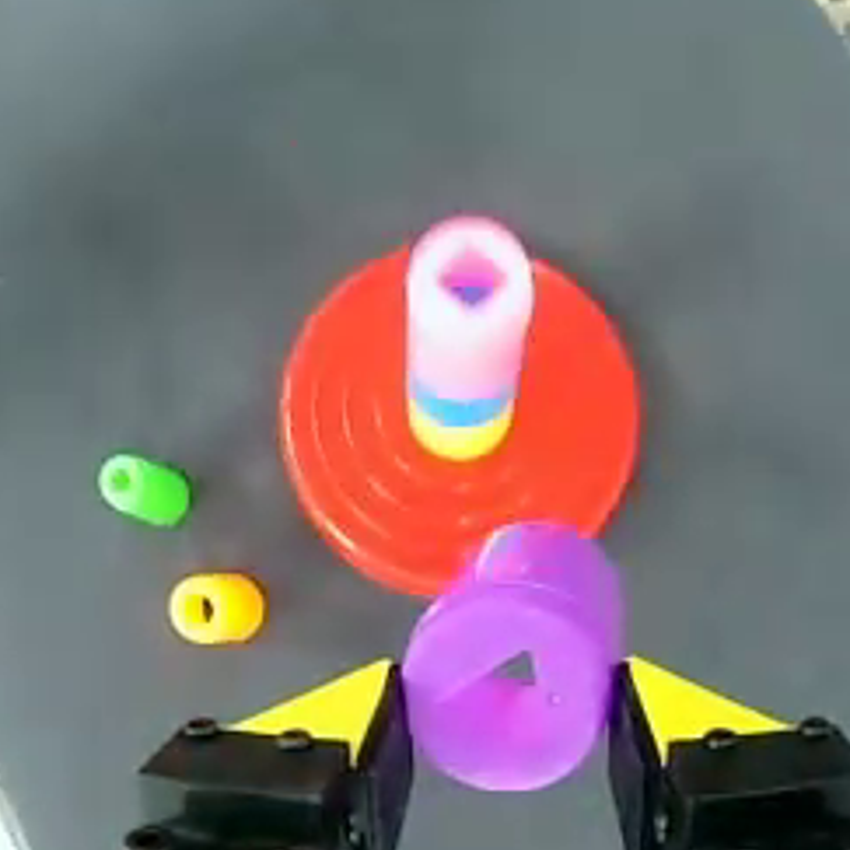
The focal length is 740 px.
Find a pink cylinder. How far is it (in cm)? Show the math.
Position in the image: (473, 309)
Endpoints: (407, 311), (529, 311)
Size in the image = 529 − 407 = 122 px
Actual size ≈ 3.5 cm
Depth = focal length × actual size / size in the image = 740 × 3.5 / 122 = 21.2 cm
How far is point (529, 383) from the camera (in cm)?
34.4
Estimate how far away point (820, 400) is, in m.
0.384
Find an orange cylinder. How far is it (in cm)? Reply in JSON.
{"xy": [215, 610], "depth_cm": 27.5}
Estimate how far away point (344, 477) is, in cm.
32.6
